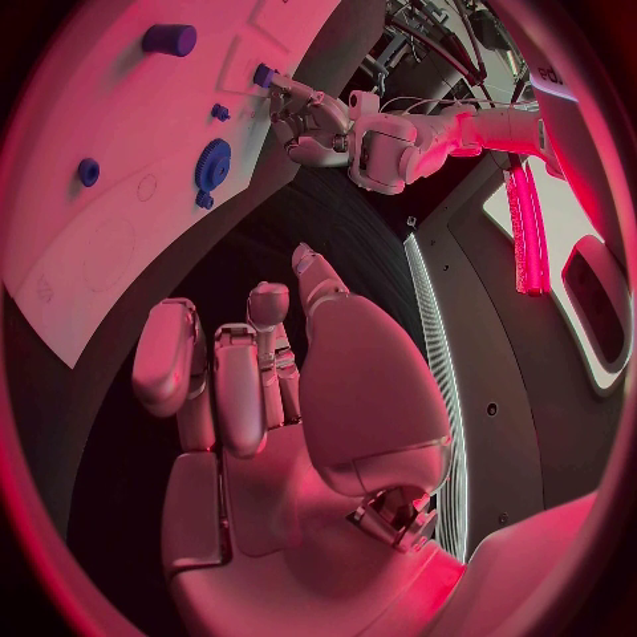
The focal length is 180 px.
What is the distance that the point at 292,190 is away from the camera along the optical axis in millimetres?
1317

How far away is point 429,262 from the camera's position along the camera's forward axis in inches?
87.19

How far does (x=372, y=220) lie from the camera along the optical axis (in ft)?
7.495

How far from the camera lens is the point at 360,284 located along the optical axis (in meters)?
1.349

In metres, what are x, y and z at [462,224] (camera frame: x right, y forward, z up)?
(2.014, 1.787, 1.005)

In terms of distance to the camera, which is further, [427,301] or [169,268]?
[427,301]

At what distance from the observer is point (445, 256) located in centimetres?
193.5

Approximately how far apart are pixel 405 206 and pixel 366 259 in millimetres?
1974

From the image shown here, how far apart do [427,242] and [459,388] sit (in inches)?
77.24

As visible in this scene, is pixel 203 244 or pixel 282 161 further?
pixel 282 161

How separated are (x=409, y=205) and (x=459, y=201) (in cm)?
92.0

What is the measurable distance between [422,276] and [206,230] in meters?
2.624

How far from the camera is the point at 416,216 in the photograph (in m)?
2.753

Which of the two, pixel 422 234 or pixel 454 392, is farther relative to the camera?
pixel 422 234

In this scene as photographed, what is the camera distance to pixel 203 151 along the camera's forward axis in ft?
0.523

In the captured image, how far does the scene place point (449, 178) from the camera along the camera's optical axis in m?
2.122

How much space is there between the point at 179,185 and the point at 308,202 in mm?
1401

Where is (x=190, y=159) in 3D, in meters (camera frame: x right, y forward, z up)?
(-0.142, 0.148, 0.147)

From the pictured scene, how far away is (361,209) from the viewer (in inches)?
88.04

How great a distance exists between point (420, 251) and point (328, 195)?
1762 mm

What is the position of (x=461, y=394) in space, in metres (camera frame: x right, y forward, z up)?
(1.262, 1.162, -0.523)

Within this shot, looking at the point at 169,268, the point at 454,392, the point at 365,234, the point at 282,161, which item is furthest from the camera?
the point at 365,234

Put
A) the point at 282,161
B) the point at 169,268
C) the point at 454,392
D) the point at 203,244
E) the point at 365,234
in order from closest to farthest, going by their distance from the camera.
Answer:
the point at 169,268 < the point at 203,244 < the point at 282,161 < the point at 454,392 < the point at 365,234
